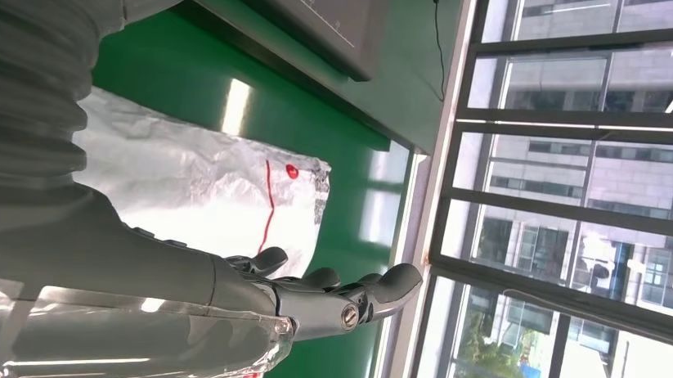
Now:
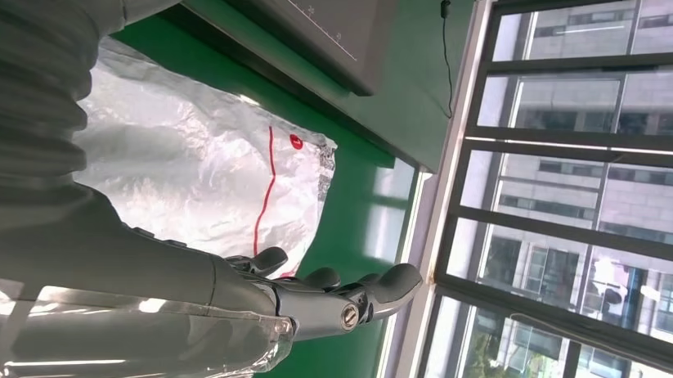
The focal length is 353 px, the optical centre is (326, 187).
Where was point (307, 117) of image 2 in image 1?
[306, 104]
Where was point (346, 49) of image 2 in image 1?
[344, 36]
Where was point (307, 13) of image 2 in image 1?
[308, 3]
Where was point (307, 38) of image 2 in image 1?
[308, 26]
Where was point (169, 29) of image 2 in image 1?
[176, 21]
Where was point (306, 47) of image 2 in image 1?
[307, 36]
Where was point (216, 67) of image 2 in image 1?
[220, 57]
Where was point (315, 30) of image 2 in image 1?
[315, 19]
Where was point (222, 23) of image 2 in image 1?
[227, 15]
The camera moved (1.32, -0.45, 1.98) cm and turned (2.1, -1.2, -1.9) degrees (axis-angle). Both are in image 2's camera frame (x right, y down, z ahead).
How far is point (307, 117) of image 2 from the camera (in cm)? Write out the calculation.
Same point in image 1: (306, 104)
Lens distortion: small
With the camera's turn undone = (306, 104) rotated by (-2.1, 1.2, 1.9) degrees = (316, 117)
Parallax in x = 316 - 307 = 9 px, too small to triangulate
Depth by eye ~ 47.2 cm
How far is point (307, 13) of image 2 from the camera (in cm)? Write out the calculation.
Same point in image 1: (308, 3)
Lens distortion: small
With the camera's turn undone = (308, 3) rotated by (-2.1, 1.2, 1.9) degrees = (321, 19)
Parallax in x = 321 - 307 = 14 px
Pixels from centre = 321 - 326 = -5 px
Depth = (focal length * move right - pixels from centre * move ahead) / parallax = (353 * 1.32 - (-5) * 1.98) / 14 = (465.96 - (-9.9)) / 14 = 475.86 / 14 = 34.0 cm
